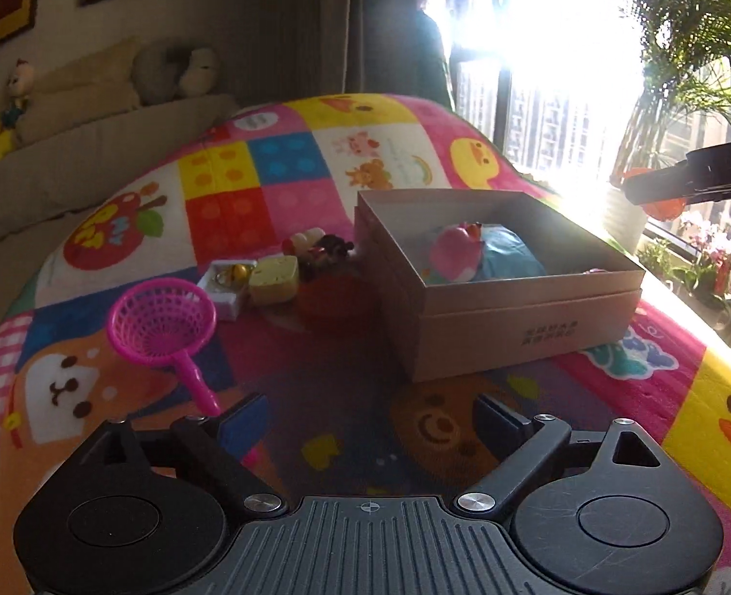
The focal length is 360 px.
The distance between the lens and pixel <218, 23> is 0.949 meters.
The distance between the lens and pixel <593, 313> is 0.228 meters.
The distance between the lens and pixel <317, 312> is 0.264 meters.
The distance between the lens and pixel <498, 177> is 0.619 meters.
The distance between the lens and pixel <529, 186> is 0.634 meters.
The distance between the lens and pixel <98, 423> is 0.176 meters.
